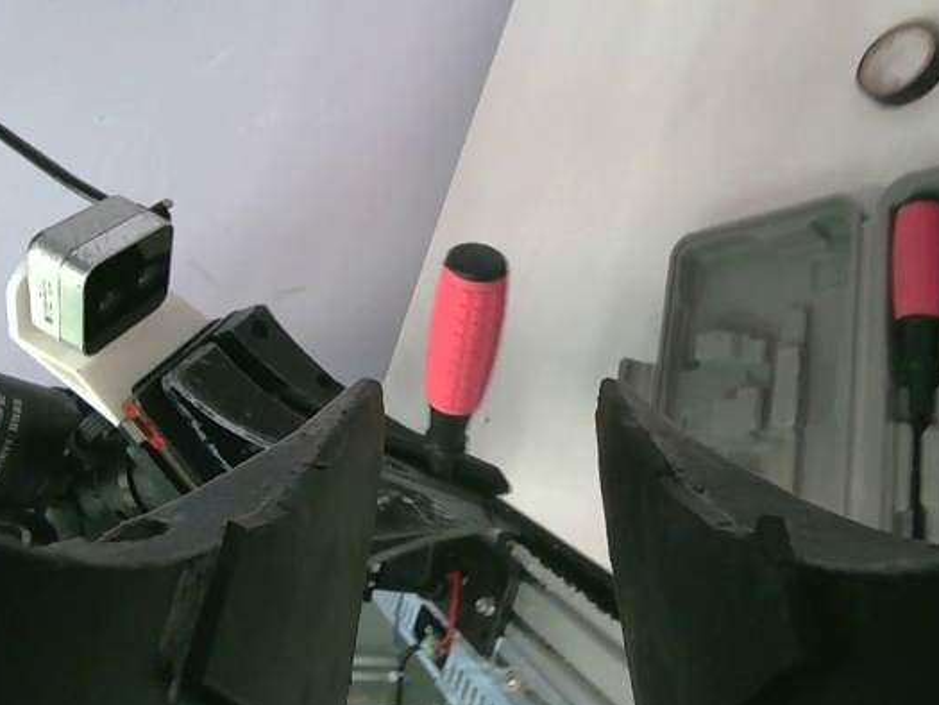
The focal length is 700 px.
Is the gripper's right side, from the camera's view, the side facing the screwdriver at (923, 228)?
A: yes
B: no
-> A
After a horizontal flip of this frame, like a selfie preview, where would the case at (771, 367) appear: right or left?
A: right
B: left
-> B
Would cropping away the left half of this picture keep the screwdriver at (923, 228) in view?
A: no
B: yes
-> B
